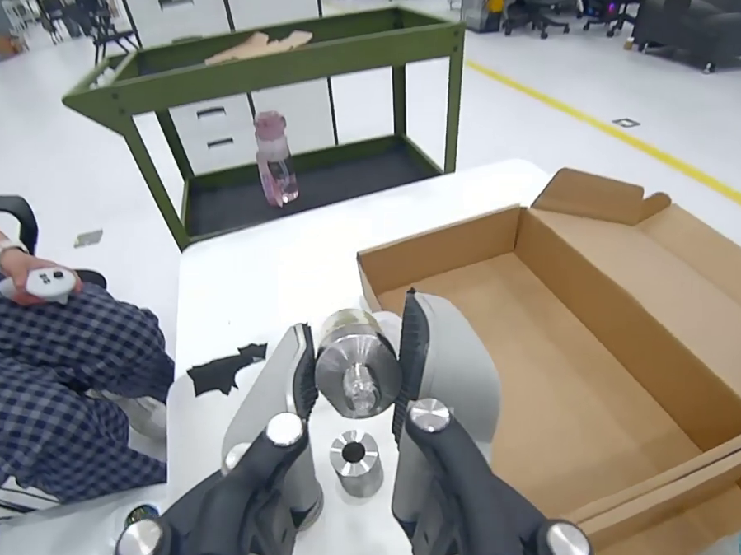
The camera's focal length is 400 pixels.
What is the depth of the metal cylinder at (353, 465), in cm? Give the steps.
Real size ≈ 3.5 cm
Edges: (337, 474), (379, 453)
Apparent size = √((379 − 337)² + (474 − 453)²) = 47 px
Depth = focal length × real size / apparent size = 400 × 3.5 / 47 = 29.8 cm
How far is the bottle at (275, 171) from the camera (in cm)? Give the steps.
Real size ≈ 22.4 cm
Edges: (265, 112), (282, 205)
Apparent size = √((282 − 265)² + (205 − 112)²) = 95 px
Depth = focal length × real size / apparent size = 400 × 22.4 / 95 = 94.3 cm
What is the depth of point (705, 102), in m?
2.183
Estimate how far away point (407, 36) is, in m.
0.704
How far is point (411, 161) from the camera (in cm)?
110.7
